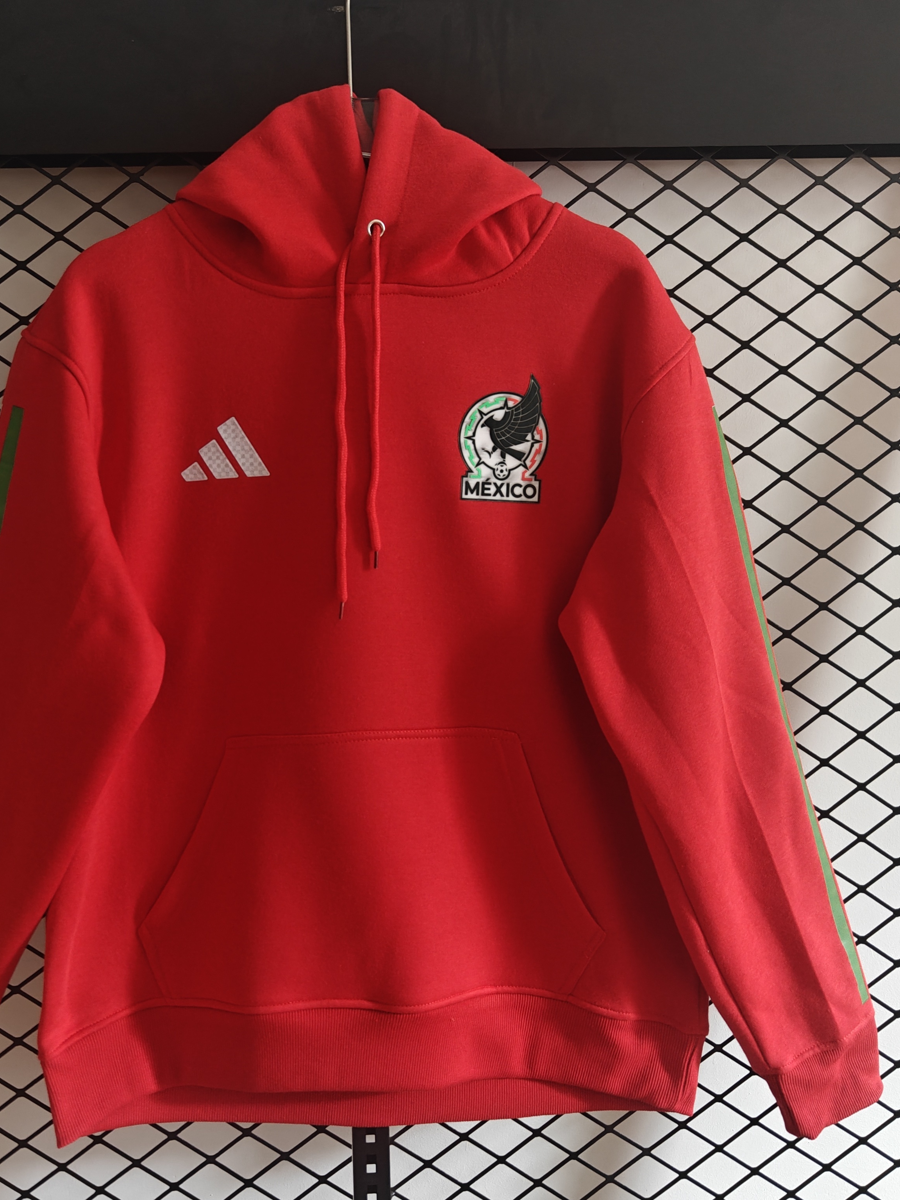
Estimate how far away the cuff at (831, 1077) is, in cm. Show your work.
Edges: (781, 1111), (878, 1055)
Physical size ~ 8.6 cm
Apparent size = sqrt((878 - 781)**2 + (1111 - 1055)**2) = 112 px
Focal length ~ 1060 px
Distance from the camera = focal length * physical size / apparent size = 1060 * 8.6 / 112 = 81.4 cm
